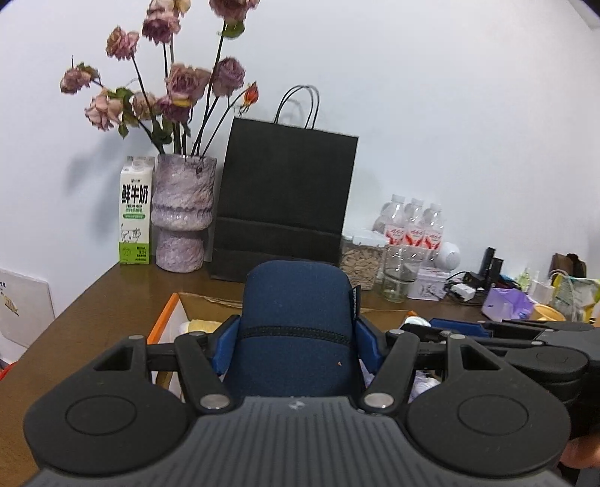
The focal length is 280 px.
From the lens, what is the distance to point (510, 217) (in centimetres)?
75.4

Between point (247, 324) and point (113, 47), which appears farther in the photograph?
point (113, 47)

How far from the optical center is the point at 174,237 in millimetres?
536

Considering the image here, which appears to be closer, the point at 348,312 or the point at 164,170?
the point at 348,312

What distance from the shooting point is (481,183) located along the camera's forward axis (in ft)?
2.31

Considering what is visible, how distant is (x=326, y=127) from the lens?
61.6 centimetres

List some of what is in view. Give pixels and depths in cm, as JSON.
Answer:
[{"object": "orange-rimmed cardboard box", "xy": [164, 322], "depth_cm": 26.8}, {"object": "milk carton", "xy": [135, 210], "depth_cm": 51.9}, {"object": "dark blue zippered pouch", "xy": [296, 318], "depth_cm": 13.1}, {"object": "black paper bag", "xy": [284, 202], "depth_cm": 54.7}]

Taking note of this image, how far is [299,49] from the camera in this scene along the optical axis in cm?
54.6

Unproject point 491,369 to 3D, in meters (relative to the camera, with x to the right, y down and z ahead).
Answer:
(0.062, 0.038, 0.068)

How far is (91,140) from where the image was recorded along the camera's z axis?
538mm

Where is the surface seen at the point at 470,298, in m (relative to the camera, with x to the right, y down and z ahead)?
(0.469, 0.131, 0.654)

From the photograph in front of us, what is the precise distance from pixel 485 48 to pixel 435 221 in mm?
635

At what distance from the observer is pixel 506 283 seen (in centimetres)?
74.0

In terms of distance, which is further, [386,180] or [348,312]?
[386,180]

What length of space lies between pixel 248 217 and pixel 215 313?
251mm

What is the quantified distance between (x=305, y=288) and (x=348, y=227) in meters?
0.56

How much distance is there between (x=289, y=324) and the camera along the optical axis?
0.420 feet

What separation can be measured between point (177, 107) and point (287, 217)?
0.30m
